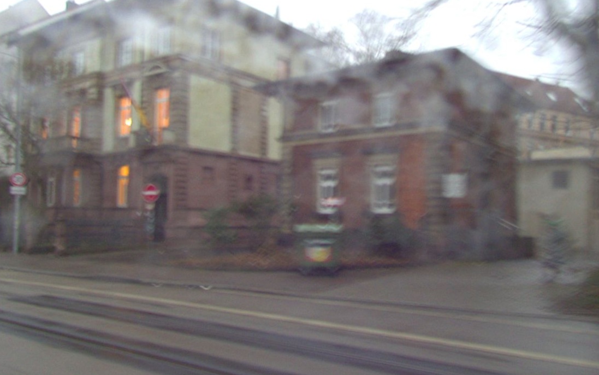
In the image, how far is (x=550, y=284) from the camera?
1268 centimetres

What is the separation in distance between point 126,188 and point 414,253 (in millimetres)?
18544

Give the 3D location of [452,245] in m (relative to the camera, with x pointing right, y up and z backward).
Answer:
(5.47, -2.01, -19.39)

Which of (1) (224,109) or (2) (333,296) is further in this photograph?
(1) (224,109)

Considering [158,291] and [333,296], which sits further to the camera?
[333,296]

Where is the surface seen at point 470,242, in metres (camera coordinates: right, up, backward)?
(6.60, -2.07, -20.88)

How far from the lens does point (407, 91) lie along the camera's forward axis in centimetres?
2049

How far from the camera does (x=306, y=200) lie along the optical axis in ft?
75.7

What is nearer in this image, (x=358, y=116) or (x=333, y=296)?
(x=333, y=296)

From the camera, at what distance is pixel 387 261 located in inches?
678

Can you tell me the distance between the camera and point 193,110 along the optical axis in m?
28.0

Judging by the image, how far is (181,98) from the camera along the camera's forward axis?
27.4m

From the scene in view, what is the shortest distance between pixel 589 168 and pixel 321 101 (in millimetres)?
16974

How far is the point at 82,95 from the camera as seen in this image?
32.2 metres

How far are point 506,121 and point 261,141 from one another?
13545 millimetres

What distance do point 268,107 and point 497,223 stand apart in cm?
1677

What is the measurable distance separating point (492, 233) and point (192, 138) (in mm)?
15559

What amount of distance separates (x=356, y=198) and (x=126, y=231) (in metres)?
14.0

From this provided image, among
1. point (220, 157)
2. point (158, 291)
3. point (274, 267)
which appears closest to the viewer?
point (158, 291)

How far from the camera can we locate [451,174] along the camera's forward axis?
19302 millimetres

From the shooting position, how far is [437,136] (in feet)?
64.3

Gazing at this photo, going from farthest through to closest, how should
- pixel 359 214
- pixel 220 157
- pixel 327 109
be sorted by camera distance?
pixel 220 157 → pixel 327 109 → pixel 359 214

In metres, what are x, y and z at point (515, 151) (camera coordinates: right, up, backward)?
(10.58, 1.70, -26.53)
